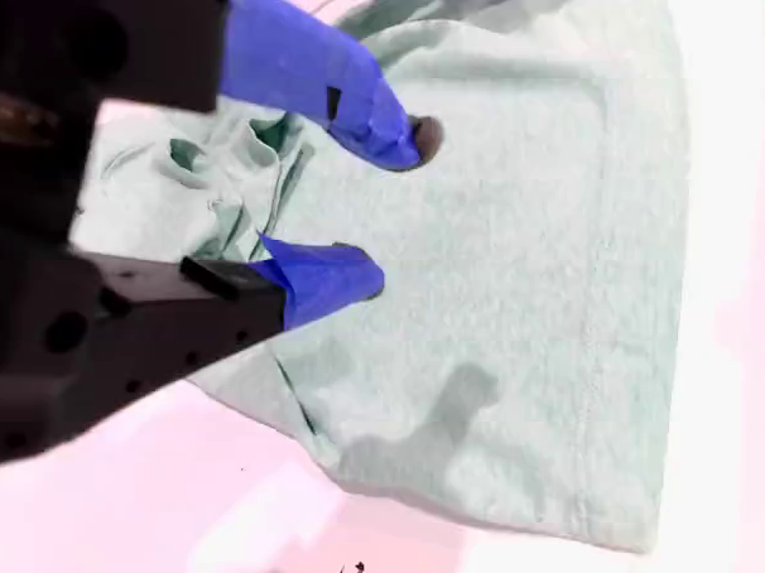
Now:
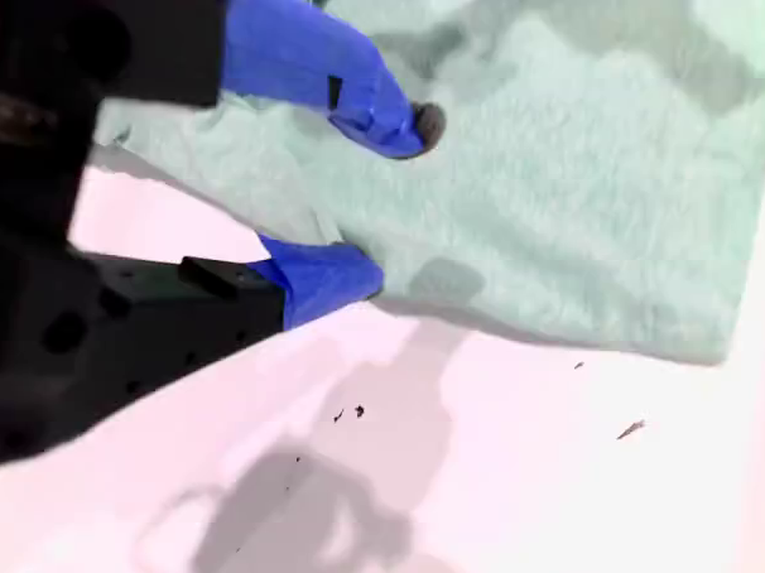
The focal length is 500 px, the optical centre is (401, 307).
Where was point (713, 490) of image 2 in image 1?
out of view
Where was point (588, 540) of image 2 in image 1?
out of view
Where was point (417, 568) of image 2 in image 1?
out of view
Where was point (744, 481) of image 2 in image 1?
out of view
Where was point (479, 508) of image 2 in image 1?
out of view
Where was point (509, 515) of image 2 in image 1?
out of view
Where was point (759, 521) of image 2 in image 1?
out of view
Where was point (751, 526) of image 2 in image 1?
out of view
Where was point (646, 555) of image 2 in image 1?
out of view
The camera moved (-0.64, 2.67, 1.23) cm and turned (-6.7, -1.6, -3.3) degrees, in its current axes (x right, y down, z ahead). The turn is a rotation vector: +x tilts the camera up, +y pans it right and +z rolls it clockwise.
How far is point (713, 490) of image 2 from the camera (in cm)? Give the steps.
In image 1: out of view, so can't triangulate
Depth by eye ≈ 9.1 cm
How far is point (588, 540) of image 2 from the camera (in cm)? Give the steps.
In image 1: out of view, so can't triangulate
Depth by eye ≈ 9.8 cm
